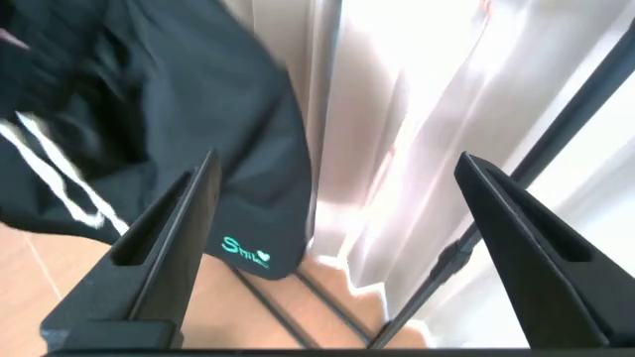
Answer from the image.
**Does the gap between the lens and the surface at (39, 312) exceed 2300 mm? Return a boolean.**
False

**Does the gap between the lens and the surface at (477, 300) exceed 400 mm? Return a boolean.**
True

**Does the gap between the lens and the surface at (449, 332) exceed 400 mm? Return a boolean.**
True

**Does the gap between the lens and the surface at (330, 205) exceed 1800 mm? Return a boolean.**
False

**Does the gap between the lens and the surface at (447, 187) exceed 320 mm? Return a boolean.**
True

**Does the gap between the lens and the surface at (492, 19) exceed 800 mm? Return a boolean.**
False

